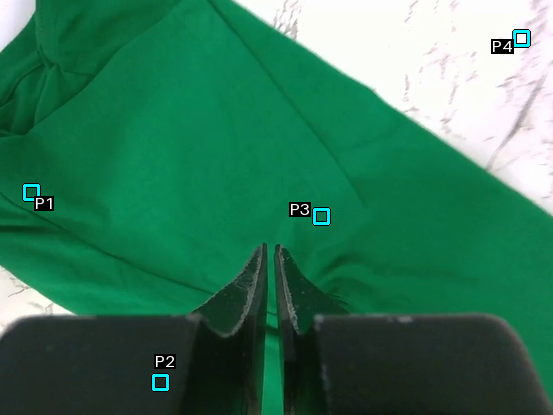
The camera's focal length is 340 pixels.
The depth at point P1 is 7.9 inches.
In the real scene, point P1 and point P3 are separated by 6.9 inches, point to point.
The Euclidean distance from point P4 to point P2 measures 10.1 inches.
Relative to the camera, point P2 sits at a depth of 1.6 inches.
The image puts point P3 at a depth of 7.8 inches.
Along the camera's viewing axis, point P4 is 7.8 inches out.
